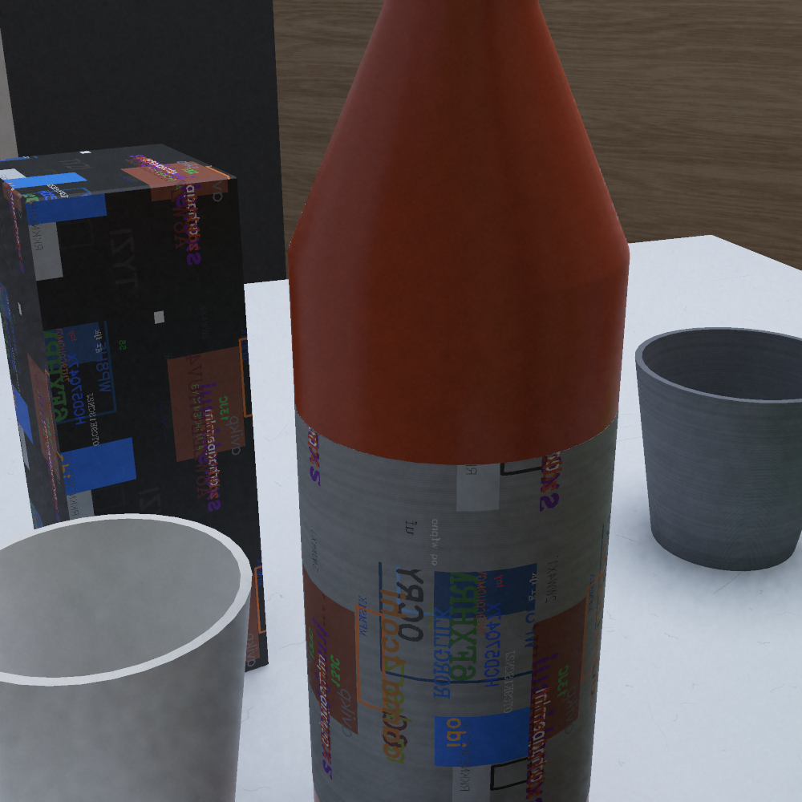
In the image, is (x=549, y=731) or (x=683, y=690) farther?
(x=683, y=690)

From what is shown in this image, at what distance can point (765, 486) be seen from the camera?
0.45m

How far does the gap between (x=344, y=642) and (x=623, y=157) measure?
8.363 feet

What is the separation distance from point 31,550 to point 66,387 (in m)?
0.05

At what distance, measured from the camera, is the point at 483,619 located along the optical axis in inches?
9.45

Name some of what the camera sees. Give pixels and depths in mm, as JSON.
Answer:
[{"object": "cup", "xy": [723, 444], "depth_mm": 440}]

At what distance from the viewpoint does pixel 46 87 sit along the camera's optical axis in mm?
1450

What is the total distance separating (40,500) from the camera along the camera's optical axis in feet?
1.29

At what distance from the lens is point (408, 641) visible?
9.61 inches

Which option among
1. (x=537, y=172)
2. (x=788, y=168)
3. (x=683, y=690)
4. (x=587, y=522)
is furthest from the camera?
(x=788, y=168)

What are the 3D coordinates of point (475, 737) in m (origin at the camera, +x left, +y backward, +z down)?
(-0.017, -0.252, 0.077)

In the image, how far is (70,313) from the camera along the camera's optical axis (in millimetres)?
328

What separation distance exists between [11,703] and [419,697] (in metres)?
0.09

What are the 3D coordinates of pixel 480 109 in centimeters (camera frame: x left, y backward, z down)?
(-1.5, -21.2, -5.6)

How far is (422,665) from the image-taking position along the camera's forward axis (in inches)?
9.67

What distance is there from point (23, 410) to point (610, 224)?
0.24 meters

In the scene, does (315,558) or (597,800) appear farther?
(597,800)

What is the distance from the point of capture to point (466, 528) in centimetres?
23.1
